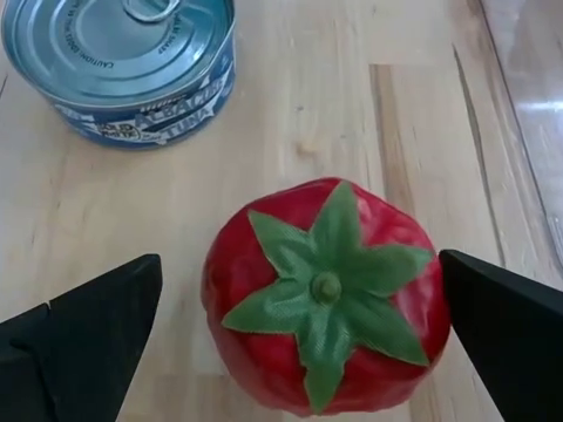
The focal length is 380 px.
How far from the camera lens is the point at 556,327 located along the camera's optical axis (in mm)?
70

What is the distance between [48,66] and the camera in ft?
0.44

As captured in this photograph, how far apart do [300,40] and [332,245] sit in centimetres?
13.2

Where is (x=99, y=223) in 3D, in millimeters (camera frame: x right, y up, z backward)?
(-70, -5, -145)

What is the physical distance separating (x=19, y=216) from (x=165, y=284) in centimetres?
6.4

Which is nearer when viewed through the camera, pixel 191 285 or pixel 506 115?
pixel 191 285

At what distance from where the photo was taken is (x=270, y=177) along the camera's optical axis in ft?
0.52

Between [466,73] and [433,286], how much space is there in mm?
138

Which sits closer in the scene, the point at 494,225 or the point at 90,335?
the point at 90,335

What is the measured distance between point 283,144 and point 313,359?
4.03 inches

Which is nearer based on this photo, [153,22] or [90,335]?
[90,335]

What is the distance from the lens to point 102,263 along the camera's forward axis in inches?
5.53

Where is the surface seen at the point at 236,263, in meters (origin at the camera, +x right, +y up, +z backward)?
(-0.010, -0.012, -0.086)

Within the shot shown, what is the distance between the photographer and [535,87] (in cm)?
18.2

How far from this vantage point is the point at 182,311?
0.448ft

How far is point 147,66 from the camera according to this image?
0.451 feet

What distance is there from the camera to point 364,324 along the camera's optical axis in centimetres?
8.1
